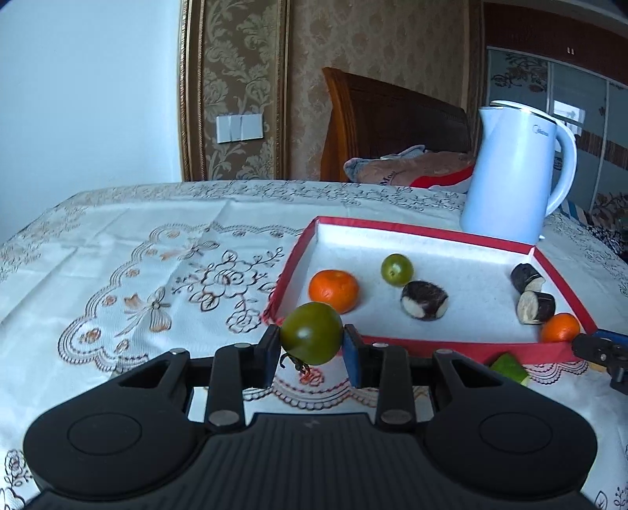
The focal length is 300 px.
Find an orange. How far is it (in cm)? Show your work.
Pixel: (334, 287)
Edges: (312, 278), (358, 299)
Size in pixels = √((358 - 312)² + (299 - 278)²) = 51 px
Physical size ≈ 4.3 cm
Depth = focal length × physical size / size in pixels = 300 × 4.3 / 51 = 25.3 cm
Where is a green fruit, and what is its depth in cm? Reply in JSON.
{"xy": [310, 335], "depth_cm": 13.7}
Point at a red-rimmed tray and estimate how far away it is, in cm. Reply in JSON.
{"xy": [471, 266], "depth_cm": 32.8}
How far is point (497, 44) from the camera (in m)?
2.195
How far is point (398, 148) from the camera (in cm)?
140.5
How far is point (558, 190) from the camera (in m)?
0.367
